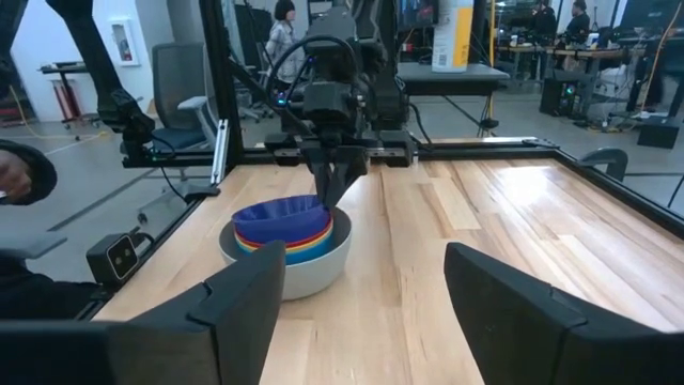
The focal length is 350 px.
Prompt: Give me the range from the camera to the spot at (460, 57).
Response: about 1090 millimetres

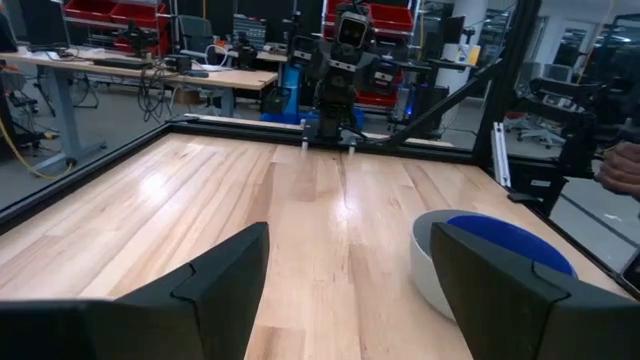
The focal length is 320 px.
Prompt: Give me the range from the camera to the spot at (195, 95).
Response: about 3322 millimetres

